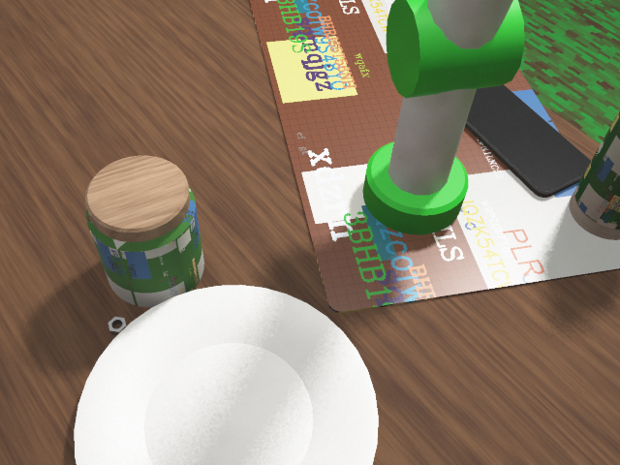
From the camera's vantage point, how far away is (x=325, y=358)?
1.602 feet

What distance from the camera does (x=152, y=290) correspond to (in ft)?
1.625

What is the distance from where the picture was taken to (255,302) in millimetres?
513

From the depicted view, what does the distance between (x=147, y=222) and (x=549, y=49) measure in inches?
78.80

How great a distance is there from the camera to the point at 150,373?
0.480 metres

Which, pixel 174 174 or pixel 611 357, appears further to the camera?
pixel 611 357

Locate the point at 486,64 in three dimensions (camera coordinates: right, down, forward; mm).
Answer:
(120, -114, 444)

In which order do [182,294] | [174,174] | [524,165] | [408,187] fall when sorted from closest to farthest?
[174,174], [182,294], [408,187], [524,165]

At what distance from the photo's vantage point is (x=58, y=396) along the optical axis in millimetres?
473

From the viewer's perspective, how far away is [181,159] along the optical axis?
62.2cm

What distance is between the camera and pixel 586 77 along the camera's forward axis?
206.0 centimetres

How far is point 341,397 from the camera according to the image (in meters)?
0.471

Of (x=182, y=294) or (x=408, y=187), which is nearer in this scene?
(x=182, y=294)

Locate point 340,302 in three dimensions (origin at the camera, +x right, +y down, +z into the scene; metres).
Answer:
(0.025, 0.057, 0.530)

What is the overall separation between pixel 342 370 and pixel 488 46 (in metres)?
0.250

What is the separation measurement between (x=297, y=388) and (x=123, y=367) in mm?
129

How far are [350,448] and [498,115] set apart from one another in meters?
0.380
